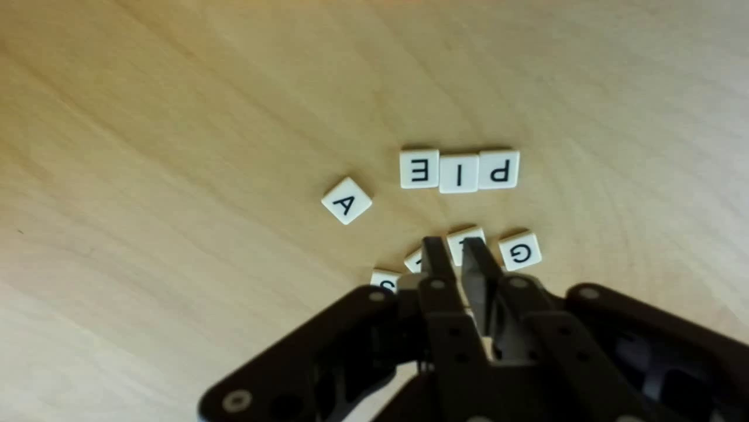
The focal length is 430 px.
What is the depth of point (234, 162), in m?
0.209
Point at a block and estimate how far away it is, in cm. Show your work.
Location: (347, 201)
Edges: (333, 187), (360, 215)
Size in the image = sqrt((360 - 333)^2 + (215 - 187)^2) = 39 px
Physical size ≈ 1.9 cm
Distance from the camera = focal length * physical size / size in the image = 430 * 1.9 / 39 = 20.9 cm
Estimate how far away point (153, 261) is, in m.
0.236
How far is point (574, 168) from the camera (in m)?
0.208
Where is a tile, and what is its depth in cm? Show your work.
Location: (498, 162)
Edges: (478, 169), (518, 169)
Size in the image = 518 - 478 = 40 px
Physical size ≈ 1.9 cm
Distance from the camera = focal length * physical size / size in the image = 430 * 1.9 / 40 = 20.4 cm
